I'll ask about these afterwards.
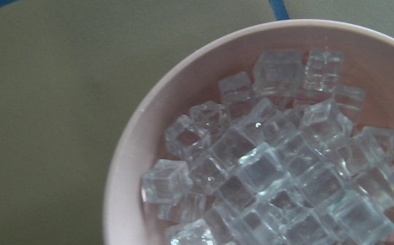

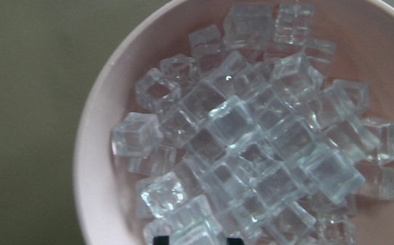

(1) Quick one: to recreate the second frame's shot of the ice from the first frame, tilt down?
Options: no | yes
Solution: yes
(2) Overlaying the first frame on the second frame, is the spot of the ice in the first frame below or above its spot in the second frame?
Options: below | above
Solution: below
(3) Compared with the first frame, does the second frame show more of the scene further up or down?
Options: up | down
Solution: down
